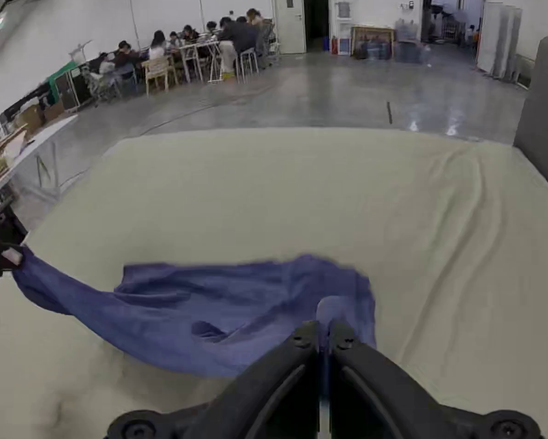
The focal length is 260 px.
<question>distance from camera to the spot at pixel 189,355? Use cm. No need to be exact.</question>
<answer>37 cm</answer>
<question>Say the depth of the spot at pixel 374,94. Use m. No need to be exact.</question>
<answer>2.88 m</answer>
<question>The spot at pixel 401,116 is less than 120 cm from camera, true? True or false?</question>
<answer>False</answer>
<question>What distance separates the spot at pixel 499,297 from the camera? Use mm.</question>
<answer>359 mm</answer>
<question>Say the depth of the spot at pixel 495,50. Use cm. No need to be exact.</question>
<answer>345 cm</answer>
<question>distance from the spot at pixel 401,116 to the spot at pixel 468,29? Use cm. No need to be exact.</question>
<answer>599 cm</answer>
